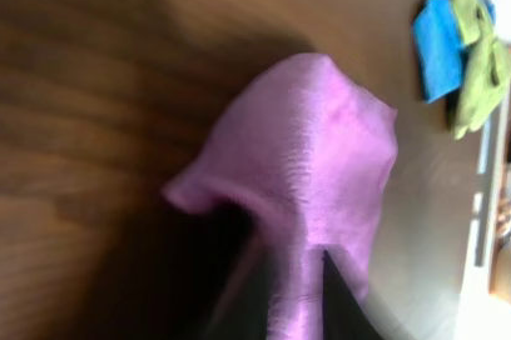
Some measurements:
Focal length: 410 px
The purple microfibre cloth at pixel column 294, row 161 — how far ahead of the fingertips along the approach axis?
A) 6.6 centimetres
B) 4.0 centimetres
A)
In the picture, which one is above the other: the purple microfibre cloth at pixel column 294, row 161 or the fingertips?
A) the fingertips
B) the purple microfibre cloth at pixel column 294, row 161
B)
